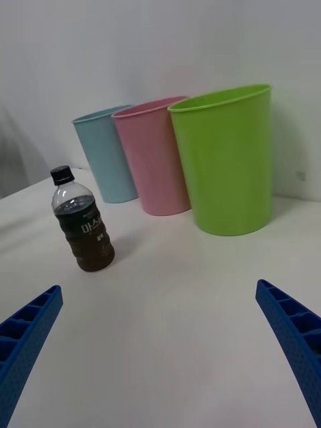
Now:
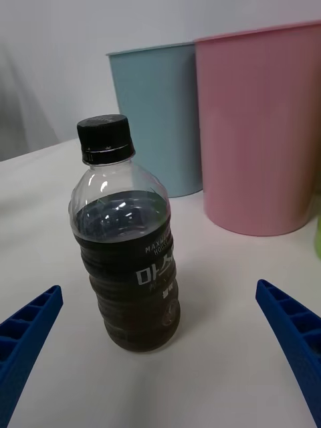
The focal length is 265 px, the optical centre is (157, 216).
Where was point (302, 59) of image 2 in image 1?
[156, 124]
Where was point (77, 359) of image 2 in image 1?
[64, 279]
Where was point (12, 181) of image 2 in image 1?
[20, 206]
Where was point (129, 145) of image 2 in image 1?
[71, 176]
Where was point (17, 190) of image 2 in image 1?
[25, 211]
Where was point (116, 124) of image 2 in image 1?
[64, 169]
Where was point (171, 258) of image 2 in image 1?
[99, 221]
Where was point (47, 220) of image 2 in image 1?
[46, 225]
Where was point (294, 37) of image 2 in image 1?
[149, 116]
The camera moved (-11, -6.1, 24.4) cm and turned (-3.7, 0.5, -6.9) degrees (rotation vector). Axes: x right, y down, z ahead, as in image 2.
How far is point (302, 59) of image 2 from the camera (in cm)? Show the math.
Same point in image 1: (156, 124)
Lens distortion: small
With the camera's turn undone = (156, 124) rotated by (3.7, -0.5, 6.9) degrees = (166, 105)
Disparity in x = 166 - 302 = -136 px
Pixels from centre = 166 - 157 = 9 px
Depth = (focal length · move right - pixels from centre · move ahead) / disparity = (265 · (-11) - 9 · 24.4) / (-136) = (-2915 - 219.6) / (-136) = -3134.6 / (-136) = 23.0 cm
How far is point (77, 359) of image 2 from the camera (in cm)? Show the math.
Same point in image 1: (64, 279)
Lens distortion: small
With the camera's turn undone = (64, 279) rotated by (3.7, -0.5, 6.9) degrees = (57, 250)
Disparity in y = 250 - 359 = -109 px
Pixels from centre = 250 - 216 = 34 px
Depth = (focal length · move down - pixels from centre · move ahead) / disparity = (265 · (-6.1) - 34 · 24.4) / (-109) = (-1616.5 - 829.6) / (-109) = -2446.1 / (-109) = 22.4 cm
